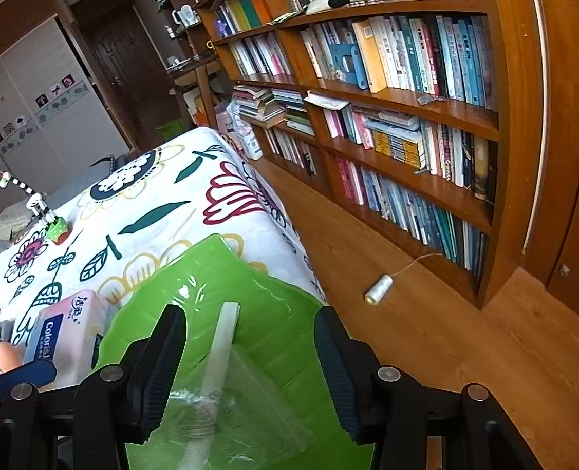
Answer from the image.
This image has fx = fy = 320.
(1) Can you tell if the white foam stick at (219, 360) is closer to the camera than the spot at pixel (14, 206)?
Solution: Yes.
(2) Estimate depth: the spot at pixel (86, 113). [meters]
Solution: 2.867 m.
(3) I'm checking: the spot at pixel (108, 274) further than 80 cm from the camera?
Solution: No.
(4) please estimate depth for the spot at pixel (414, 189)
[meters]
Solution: 0.878 m.
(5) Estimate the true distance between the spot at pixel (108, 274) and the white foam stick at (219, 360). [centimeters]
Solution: 21.7 cm.
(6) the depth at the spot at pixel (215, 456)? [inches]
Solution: 6.1 in.
